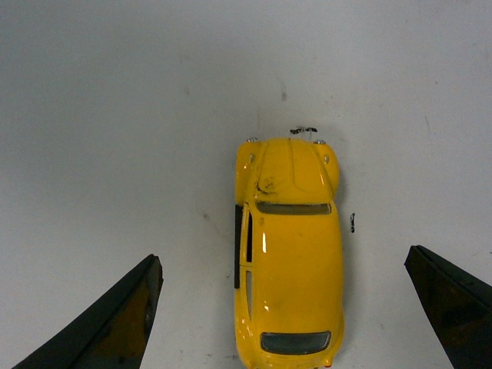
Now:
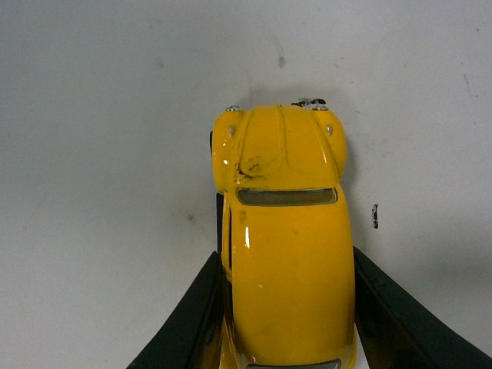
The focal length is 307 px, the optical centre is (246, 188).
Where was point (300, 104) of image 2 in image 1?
[297, 131]
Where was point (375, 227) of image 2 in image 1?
[352, 231]
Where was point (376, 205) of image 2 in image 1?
[353, 214]
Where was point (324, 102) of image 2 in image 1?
[315, 130]
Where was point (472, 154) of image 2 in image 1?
[429, 178]
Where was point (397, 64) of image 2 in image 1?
[374, 104]
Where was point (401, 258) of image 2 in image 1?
[371, 256]
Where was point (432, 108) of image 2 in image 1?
[400, 140]
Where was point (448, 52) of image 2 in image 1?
[414, 98]
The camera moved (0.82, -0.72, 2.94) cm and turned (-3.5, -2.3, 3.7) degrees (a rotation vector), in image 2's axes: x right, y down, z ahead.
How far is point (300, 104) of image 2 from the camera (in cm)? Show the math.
Same point in image 1: (297, 131)
Lens distortion: small
Corrected for the turn = (297, 131) rotated by (3.5, 2.3, -3.7) degrees = (306, 107)
Disparity in x = 306 − 300 = 6 px, too small to triangulate
Depth by eye ≈ 12.5 cm
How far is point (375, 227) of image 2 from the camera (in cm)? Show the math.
Same point in image 1: (352, 231)
Lens distortion: small
Corrected for the turn = (352, 231) rotated by (3.5, 2.3, -3.7) degrees = (367, 205)
Disparity in y = 205 − 227 = -22 px
Pixels from centre = 205 − 188 = 17 px
Depth = (focal length × move down − pixels from centre × move ahead) ÷ disparity = (307 × (-0.72) − 17 × 2.94) ÷ (-22) = (-221.04 − 49.98) ÷ (-22) = -271.02 ÷ (-22) = 12.3 cm
